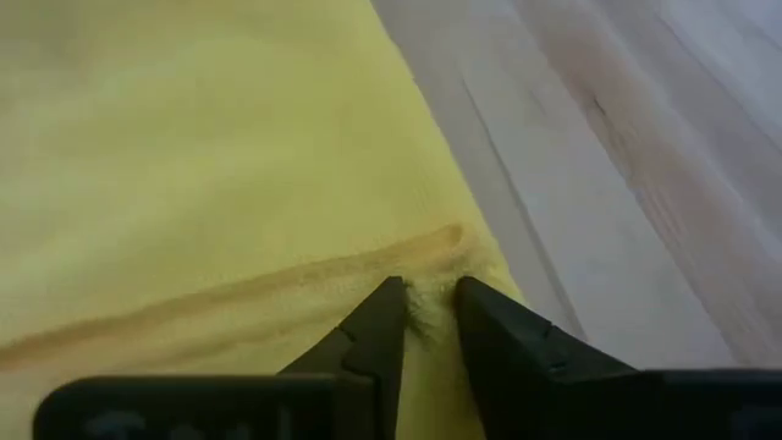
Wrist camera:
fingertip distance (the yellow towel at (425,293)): 2 mm
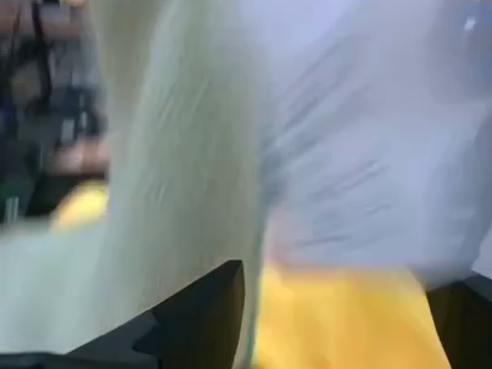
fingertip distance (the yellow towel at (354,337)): 180 mm
